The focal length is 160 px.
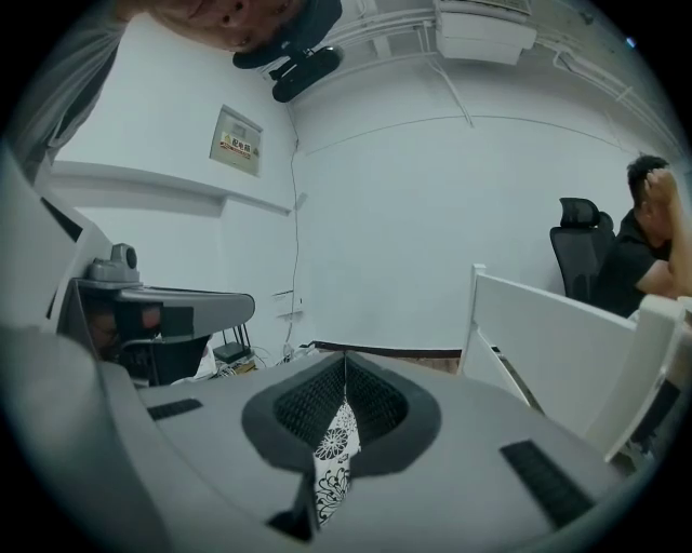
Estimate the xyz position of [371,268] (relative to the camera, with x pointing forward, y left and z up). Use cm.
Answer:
(130.8, -19.9, 5.1)

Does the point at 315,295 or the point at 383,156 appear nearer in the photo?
the point at 383,156

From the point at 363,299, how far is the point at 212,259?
1162mm

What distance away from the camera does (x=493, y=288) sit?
20.5 cm

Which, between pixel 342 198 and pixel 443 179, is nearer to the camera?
pixel 443 179

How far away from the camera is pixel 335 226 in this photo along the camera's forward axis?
4.537ft

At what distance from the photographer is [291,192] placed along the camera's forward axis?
55.31 inches

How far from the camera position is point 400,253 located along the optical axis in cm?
121.0

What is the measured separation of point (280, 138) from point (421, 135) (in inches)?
49.96

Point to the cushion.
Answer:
(333, 459)

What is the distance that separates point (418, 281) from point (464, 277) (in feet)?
1.120

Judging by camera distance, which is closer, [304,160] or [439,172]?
[439,172]

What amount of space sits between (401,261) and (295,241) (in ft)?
3.211

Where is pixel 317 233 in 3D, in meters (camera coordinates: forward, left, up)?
(1.457, 0.269, 0.375)

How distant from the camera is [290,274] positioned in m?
1.428

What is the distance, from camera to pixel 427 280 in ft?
3.789

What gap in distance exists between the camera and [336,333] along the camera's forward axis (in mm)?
1502

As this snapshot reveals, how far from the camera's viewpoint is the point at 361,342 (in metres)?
1.422
